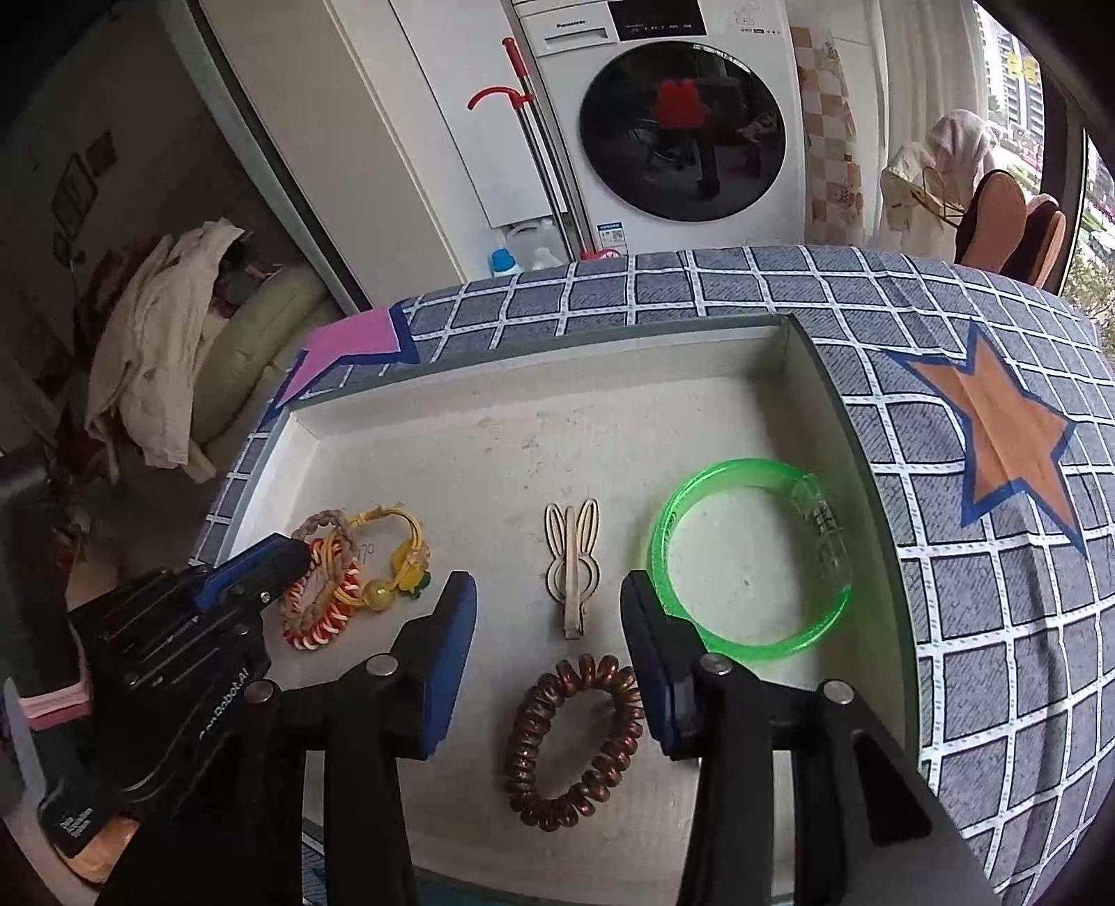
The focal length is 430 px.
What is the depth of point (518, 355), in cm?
19.6
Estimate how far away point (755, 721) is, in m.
0.060
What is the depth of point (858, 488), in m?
0.113
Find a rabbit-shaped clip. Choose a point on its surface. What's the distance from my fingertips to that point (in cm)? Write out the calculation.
Where the fingertips would meet: pixel (549, 594), depth ≈ 12.9 cm
Rabbit-shaped clip: pixel (571, 539), depth ≈ 16.3 cm
Ahead = object depth − fingertip depth = 16.3 − 12.9 = 3.4 cm
Right of the fingertips ≈ 0.8 cm
Down from the fingertips ≈ -1.2 cm
Straight-line distance = √(ahead² + right² + down²) = √(3.4² + 0.8² + (-1.2)²) = 3.7 cm
